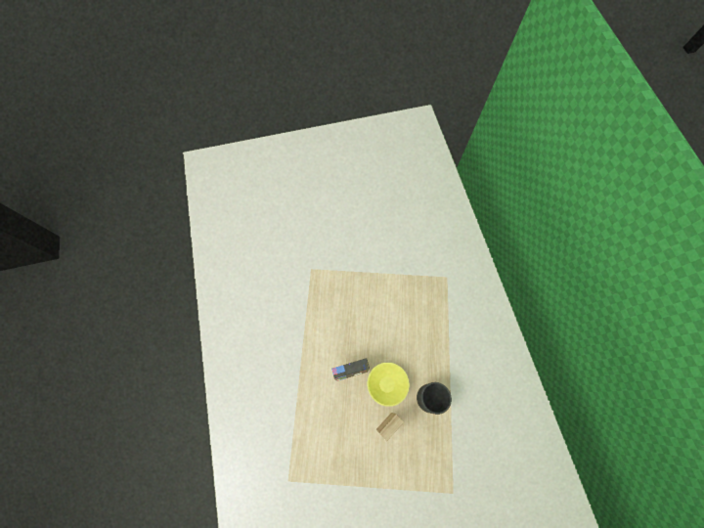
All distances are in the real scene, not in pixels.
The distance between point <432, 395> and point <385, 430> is 16 centimeters.
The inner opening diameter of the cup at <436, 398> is 5 centimeters.
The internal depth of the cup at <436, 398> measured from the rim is 6 centimeters.
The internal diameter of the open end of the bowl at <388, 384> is 8 centimeters.
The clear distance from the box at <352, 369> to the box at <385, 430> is 9 centimeters.
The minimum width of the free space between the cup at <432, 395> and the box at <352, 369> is 11 centimeters.
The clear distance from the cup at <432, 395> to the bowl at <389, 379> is 2 centimeters.
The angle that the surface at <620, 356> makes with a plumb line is 0°.
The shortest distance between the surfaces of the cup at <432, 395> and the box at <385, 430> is 5 centimeters.
